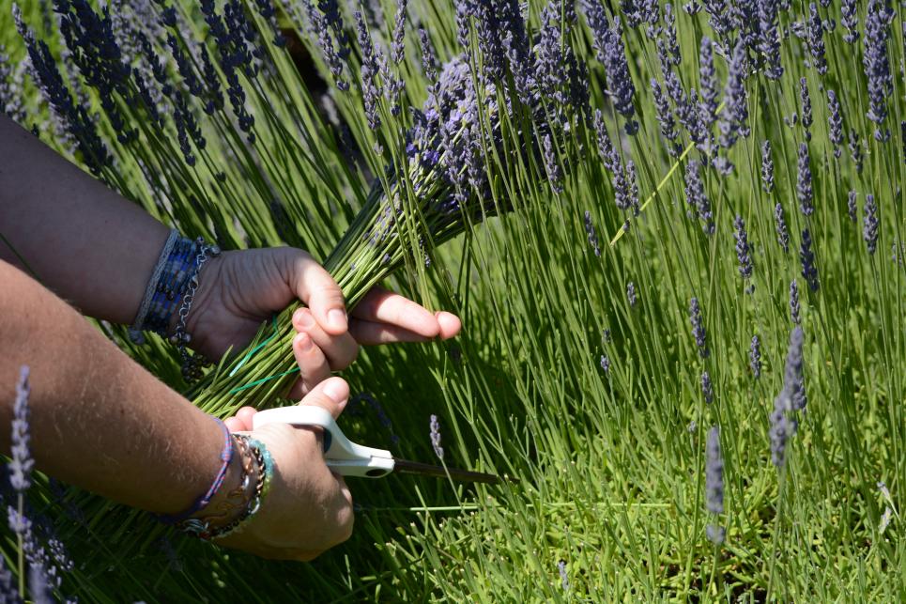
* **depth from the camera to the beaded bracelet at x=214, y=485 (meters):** 0.77
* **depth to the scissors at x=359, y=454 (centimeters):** 86
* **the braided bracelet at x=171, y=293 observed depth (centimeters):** 92
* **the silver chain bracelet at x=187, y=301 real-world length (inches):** 4
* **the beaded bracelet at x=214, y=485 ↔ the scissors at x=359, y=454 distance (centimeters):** 12
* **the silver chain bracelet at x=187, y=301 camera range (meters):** 0.93
